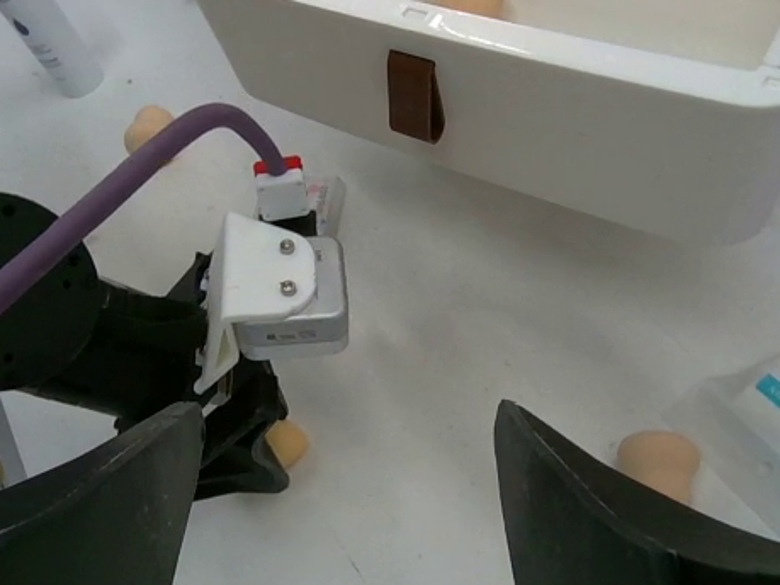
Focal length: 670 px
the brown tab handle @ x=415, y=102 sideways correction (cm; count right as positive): 2.1
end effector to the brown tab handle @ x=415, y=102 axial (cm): 15.7
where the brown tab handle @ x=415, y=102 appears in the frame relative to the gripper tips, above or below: above
